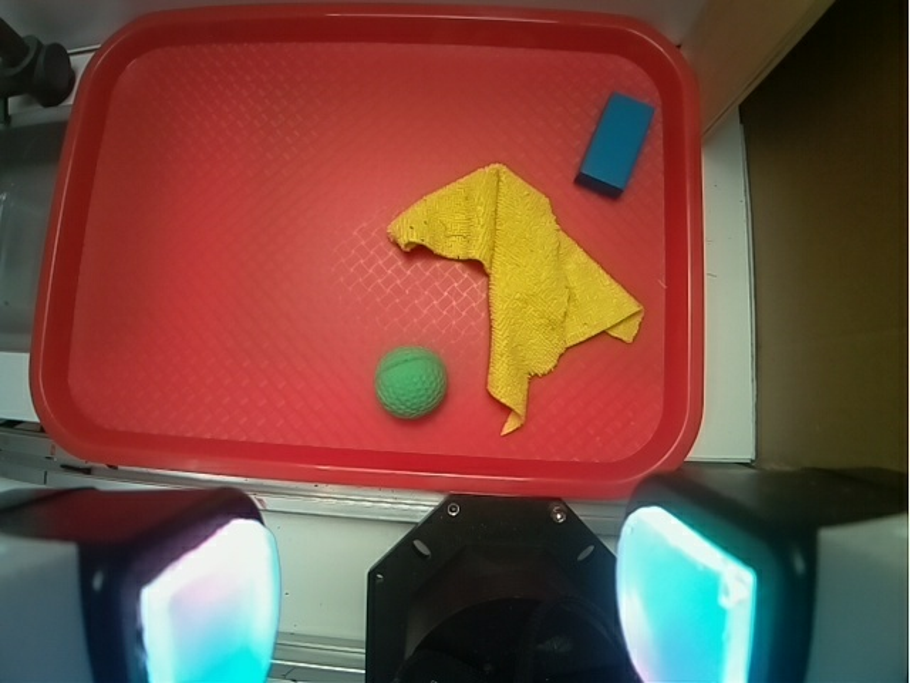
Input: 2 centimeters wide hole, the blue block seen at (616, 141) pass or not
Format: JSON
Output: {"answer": false}
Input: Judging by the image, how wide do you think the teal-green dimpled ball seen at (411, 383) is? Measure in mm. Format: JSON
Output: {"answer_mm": 39}
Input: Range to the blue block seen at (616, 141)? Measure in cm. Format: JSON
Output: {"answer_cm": 29.0}
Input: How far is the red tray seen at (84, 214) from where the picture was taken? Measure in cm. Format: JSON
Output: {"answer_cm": 30.1}
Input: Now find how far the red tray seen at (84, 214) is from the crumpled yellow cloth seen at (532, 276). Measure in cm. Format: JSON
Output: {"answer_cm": 30.0}
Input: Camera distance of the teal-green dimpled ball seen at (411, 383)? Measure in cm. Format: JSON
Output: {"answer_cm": 25.2}
